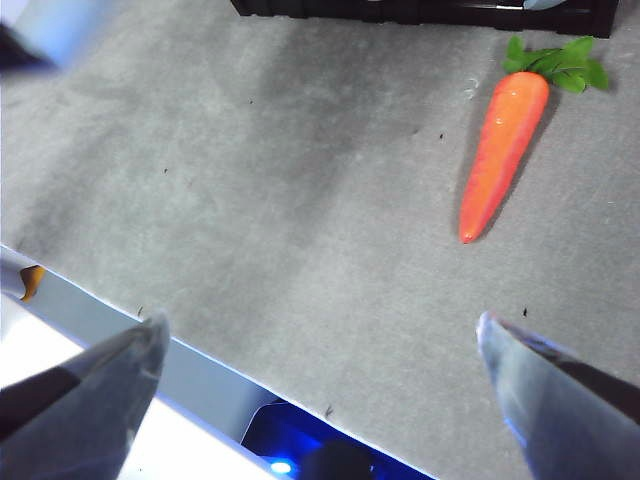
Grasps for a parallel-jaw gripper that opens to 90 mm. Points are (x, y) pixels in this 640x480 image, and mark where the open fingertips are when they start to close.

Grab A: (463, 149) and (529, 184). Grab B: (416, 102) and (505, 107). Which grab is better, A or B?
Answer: A

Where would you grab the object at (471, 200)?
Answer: [[463, 159], [530, 175]]

